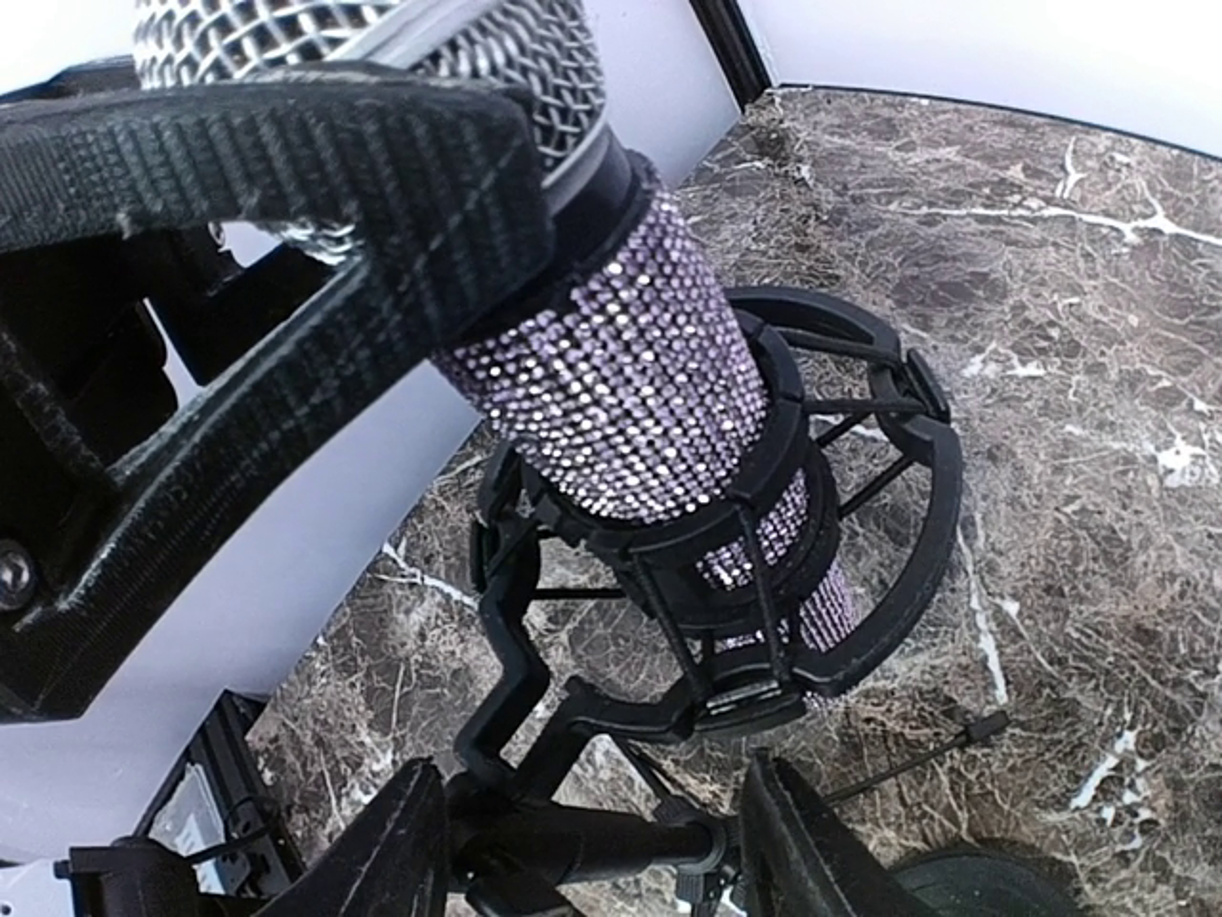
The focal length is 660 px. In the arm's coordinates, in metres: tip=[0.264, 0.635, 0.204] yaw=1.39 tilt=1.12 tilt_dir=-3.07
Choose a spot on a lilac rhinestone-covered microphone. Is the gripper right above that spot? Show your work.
Lilac rhinestone-covered microphone: at (625, 390)
Going straight down, the gripper lands at: (809, 820)
Error right in the image ≈ 0.024 m, after correcting for the viewing angle (in raw pixels, the point is left of the landing spot)
Error up in the image ≈ 0.043 m
Image right, in the arm's axes = (cos(yaw), sin(yaw)) = (cos(1.39), sin(1.39)) = (0.180, 0.984)
Image up, in the arm's axes = (-sin(yaw), cos(yaw)) = (-0.984, 0.180)
Move = error right × image right + error up × image up = 0.024 × (0.180, 0.984) + 0.043 × (-0.984, 0.180) = (-0.038, 0.031) m
New position = tip + move = (0.264, 0.635) + (-0.038, 0.031) = (0.226, 0.666) m
Length of the move = √((-0.038)² + 0.031²) = 0.049 m
Lined up (within 0.02 m)? 0.049 ≥ 0.02, so no
